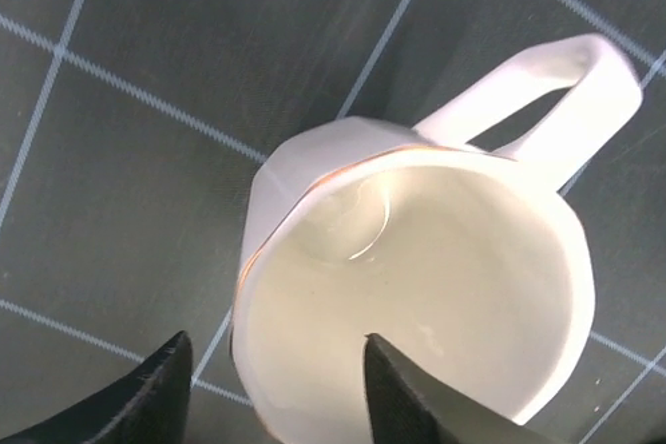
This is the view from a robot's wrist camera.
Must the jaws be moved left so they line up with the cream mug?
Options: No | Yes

No

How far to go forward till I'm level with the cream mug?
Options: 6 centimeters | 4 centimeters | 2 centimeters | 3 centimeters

6 centimeters

